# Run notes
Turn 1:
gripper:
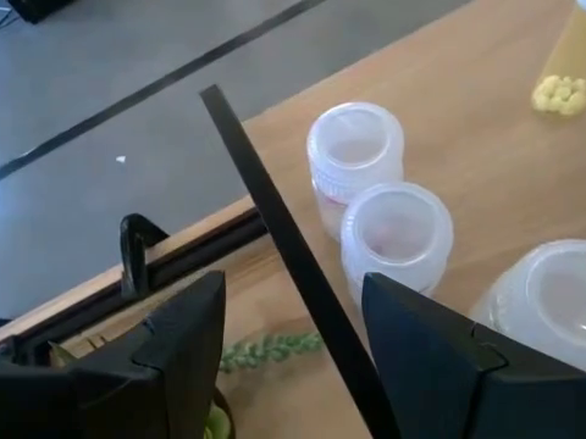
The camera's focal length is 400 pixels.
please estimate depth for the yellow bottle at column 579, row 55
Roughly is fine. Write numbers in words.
sixteen centimetres

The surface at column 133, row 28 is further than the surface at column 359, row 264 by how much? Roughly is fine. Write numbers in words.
one hundred seventy-two centimetres

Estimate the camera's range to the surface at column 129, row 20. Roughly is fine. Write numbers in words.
one hundred eighty-eight centimetres

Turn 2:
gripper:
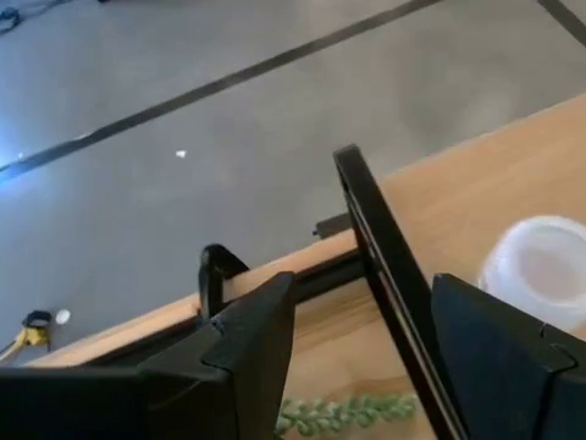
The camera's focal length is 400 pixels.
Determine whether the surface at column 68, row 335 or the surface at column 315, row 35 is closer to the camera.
the surface at column 68, row 335

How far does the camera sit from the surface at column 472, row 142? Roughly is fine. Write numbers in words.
nineteen centimetres

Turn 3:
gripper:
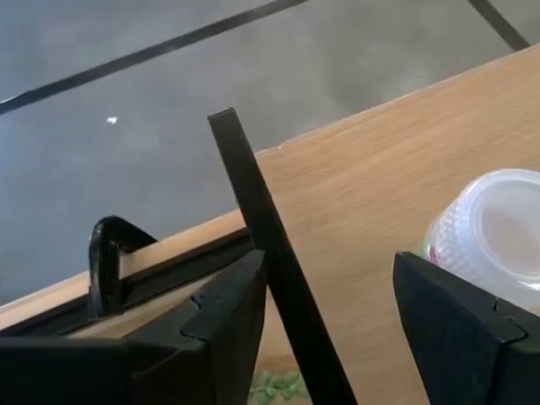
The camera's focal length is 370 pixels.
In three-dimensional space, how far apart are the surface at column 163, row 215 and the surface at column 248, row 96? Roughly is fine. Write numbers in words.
fifty-four centimetres

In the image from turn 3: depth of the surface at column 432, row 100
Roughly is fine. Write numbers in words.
sixteen centimetres

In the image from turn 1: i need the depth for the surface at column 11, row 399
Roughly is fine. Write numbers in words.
three centimetres

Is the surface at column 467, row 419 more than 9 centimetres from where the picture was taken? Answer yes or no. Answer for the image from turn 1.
no

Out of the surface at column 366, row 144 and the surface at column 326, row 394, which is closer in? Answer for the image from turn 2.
the surface at column 326, row 394

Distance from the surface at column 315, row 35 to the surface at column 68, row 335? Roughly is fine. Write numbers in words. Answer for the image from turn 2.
one hundred forty-four centimetres

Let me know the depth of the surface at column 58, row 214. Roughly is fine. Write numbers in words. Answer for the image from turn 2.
one hundred fifty-nine centimetres

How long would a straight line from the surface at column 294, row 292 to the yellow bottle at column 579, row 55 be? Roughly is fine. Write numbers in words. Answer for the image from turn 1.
twenty-three centimetres

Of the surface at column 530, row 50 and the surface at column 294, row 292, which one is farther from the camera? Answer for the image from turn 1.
the surface at column 294, row 292

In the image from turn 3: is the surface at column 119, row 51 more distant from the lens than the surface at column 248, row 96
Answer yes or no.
yes

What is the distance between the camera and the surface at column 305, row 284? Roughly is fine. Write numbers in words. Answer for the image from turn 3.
eleven centimetres

